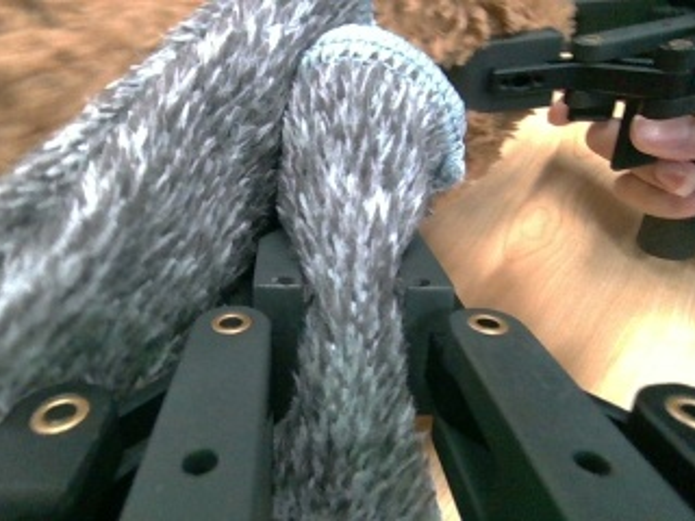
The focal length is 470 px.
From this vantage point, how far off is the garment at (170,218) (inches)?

3.6in

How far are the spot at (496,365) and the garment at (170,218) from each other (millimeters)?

65mm

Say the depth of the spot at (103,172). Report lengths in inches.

3.1in

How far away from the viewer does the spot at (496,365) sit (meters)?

0.068m

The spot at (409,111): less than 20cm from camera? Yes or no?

Yes

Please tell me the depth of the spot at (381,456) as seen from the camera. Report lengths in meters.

0.077m

